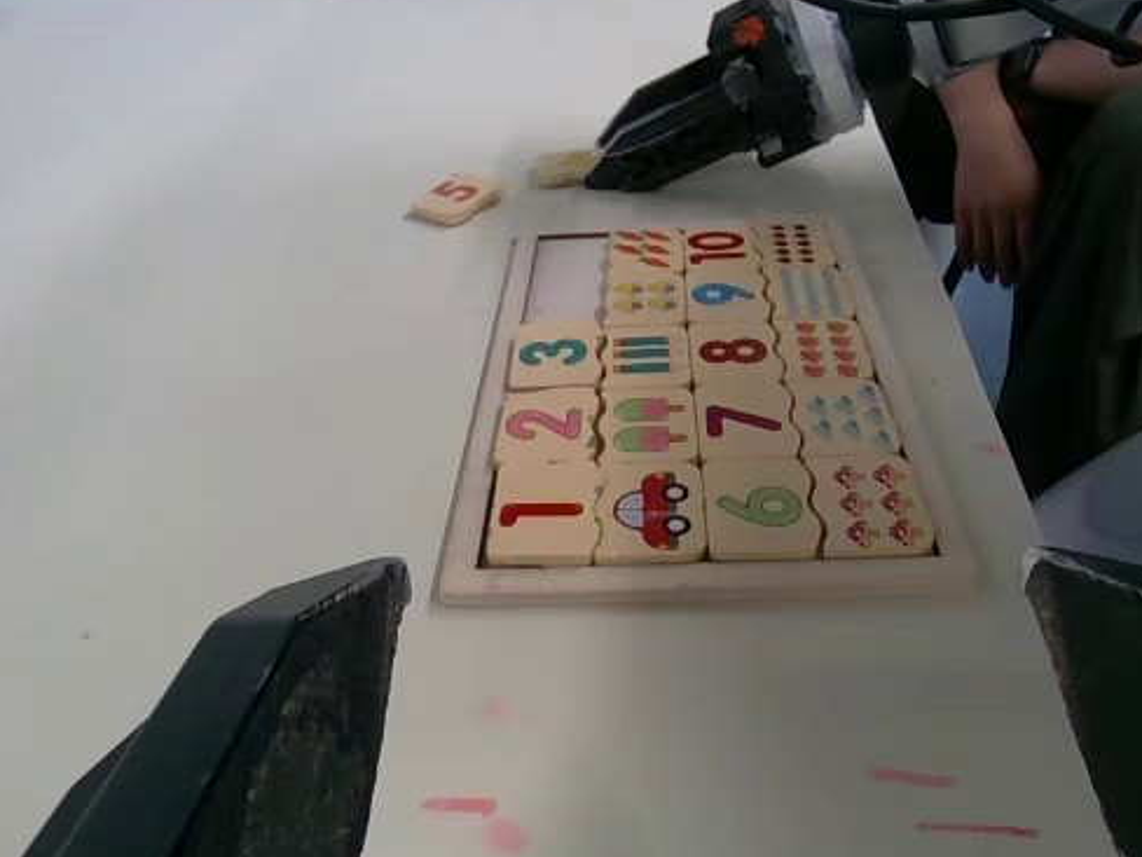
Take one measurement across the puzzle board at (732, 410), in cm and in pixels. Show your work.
Physical size ≈ 13.5 cm
Edge pixels: (473, 418), (915, 406)
Size in the image = √((915 − 473)² + (418 − 406)²) = 442 px
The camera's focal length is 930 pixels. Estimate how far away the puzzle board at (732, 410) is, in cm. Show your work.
Depth = focal length × physical size ÷ size in the image = 930 × 13.5 ÷ 442 = 28.4 cm
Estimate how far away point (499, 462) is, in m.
0.265
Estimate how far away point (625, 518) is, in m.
0.244
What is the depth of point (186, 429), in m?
0.287
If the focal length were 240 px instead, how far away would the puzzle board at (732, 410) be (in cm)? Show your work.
Depth = focal length × physical size ÷ size in the image = 240 × 13.5 ÷ 442 = 7.3 cm
